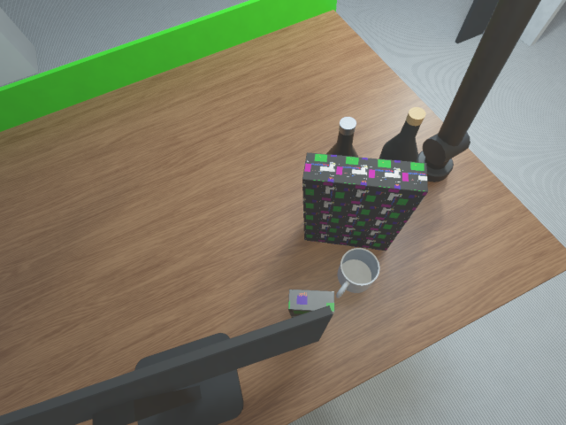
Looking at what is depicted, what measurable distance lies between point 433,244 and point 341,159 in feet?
1.28

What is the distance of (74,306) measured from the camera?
745 millimetres

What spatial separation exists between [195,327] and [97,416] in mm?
312

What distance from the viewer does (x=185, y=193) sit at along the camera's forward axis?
0.87m

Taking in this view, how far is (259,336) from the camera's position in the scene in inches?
9.33

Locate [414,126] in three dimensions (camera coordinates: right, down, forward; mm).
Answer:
(246, -161, 560)

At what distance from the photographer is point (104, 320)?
724 mm

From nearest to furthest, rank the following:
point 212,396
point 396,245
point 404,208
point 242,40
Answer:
point 404,208 → point 212,396 → point 396,245 → point 242,40

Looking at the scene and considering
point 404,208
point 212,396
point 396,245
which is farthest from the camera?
point 396,245

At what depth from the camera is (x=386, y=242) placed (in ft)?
2.29

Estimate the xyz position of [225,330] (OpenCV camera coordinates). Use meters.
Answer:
(-0.132, 0.273, 0.693)

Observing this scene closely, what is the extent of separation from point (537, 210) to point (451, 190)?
1.32 meters

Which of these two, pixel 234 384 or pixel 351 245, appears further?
pixel 351 245

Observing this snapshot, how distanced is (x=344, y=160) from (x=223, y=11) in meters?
0.85

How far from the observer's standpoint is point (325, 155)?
21.00 inches

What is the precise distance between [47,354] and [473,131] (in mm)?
2367

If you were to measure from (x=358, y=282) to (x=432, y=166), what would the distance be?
369 mm

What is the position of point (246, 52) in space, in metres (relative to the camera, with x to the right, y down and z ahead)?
(-0.138, -0.601, 1.126)

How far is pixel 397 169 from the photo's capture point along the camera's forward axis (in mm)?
509

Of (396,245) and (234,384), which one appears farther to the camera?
(396,245)

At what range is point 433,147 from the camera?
0.74 meters

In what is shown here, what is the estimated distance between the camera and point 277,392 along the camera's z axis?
2.068 ft

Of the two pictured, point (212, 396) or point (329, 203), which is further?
point (212, 396)
